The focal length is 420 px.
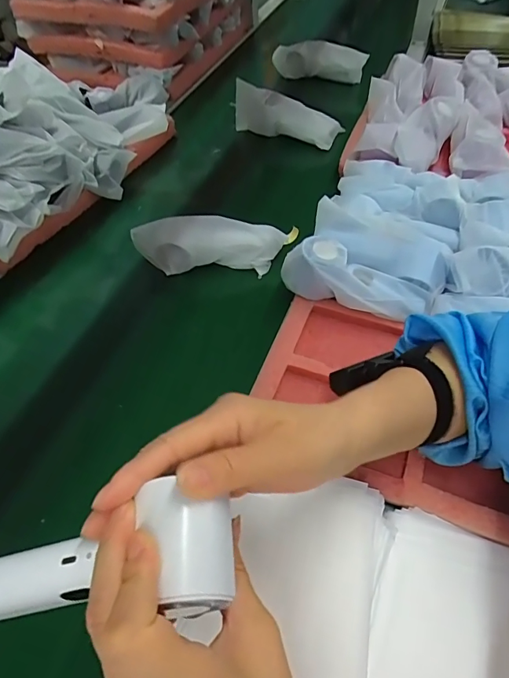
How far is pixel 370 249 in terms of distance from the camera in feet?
1.60

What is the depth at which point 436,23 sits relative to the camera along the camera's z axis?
960 millimetres

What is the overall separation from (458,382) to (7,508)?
699mm

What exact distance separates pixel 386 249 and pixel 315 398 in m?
0.19

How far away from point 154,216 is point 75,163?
0.19 metres

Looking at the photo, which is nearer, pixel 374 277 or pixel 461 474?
pixel 461 474

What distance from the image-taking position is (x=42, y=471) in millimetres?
704

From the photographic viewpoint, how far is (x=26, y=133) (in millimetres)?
574

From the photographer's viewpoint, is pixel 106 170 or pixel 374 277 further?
pixel 106 170

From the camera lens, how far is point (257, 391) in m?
0.44

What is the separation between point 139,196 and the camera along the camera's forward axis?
29.37 inches

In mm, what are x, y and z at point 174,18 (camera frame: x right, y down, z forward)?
(-151, -603, 799)

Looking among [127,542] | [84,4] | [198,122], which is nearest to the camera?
[127,542]

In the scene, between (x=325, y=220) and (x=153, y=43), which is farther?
(x=153, y=43)

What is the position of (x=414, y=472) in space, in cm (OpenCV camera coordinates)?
(14.5, 12.1, 37.9)

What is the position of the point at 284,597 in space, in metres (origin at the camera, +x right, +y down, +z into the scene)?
(0.023, 0.197, 0.320)

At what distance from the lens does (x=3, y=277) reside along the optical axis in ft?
1.96

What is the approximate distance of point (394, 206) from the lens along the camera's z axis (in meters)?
0.54

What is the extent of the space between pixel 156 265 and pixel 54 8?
0.61m

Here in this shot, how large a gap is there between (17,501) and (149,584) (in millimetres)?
639

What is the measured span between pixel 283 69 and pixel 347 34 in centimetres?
132.3

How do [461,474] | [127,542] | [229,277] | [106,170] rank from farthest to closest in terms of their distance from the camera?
[106,170] > [229,277] > [461,474] > [127,542]

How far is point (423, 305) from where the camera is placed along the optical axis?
0.47 metres
